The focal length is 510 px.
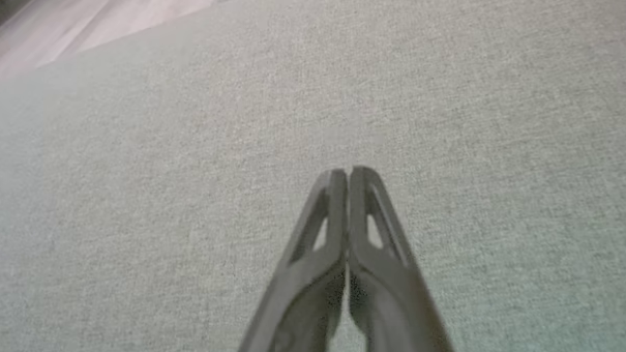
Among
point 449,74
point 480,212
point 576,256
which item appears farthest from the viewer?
point 449,74

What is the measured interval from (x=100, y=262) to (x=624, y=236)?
0.219m

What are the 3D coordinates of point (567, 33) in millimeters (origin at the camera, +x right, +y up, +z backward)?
(122, 68, -234)

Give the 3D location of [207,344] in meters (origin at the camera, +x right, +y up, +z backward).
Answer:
(-0.039, -0.063, -0.198)

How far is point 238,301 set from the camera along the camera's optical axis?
203mm

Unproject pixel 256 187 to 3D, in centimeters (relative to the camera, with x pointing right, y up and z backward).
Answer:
(-2.6, -0.5, -23.8)

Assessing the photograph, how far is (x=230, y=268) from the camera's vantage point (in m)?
0.214

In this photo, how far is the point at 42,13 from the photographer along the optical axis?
97.33 inches

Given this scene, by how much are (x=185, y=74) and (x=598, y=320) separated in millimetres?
285

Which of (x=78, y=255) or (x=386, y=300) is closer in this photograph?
(x=386, y=300)

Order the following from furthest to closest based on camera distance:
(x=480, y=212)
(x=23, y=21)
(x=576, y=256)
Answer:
(x=23, y=21), (x=480, y=212), (x=576, y=256)

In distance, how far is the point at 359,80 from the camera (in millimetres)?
266

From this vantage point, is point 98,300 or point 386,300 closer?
point 386,300

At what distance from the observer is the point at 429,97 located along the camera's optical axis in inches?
9.33

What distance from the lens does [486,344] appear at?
0.527 ft

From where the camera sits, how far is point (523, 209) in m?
0.182

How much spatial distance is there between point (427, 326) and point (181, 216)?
0.194 m

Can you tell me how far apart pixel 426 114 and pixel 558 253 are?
0.087m

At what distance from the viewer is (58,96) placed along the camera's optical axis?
0.410 m

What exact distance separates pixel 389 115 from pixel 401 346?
183 mm

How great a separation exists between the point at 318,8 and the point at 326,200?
28.6 centimetres

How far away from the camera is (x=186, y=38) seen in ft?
1.321

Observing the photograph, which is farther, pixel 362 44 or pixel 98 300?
pixel 362 44
